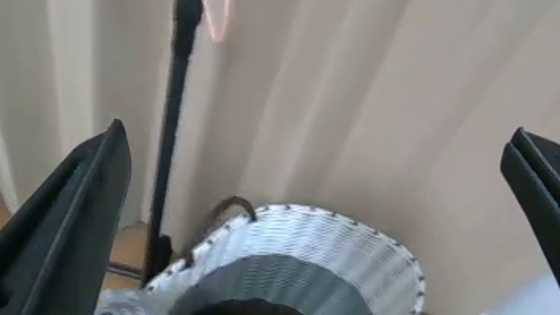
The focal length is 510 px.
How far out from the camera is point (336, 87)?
91.6 cm

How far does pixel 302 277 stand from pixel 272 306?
0.126 m

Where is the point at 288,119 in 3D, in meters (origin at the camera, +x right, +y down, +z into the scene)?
(0.017, -0.070, 0.975)

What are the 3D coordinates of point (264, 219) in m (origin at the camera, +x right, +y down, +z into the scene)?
(-0.024, 0.103, 0.859)

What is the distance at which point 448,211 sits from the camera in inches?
41.36

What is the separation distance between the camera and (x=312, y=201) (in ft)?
3.596

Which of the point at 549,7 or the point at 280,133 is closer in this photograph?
the point at 549,7

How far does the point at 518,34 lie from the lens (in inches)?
30.53

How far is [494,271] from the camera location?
111.4cm

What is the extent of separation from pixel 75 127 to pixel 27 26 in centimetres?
25.5

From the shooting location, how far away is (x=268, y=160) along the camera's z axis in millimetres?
952

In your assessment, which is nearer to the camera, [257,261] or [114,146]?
[114,146]

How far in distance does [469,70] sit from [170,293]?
590 millimetres

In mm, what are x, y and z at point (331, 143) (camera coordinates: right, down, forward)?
(101, -27, 1013)

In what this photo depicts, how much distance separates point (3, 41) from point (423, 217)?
0.853 metres

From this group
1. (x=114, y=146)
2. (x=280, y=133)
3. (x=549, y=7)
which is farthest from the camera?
(x=280, y=133)

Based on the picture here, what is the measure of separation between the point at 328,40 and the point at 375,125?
200 mm

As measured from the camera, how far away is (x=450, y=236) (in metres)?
1.088

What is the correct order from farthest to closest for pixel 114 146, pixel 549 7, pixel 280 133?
pixel 280 133, pixel 549 7, pixel 114 146

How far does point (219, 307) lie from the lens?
1.030 meters

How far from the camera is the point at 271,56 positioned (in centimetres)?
86.4

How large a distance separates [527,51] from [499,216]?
1.151 ft
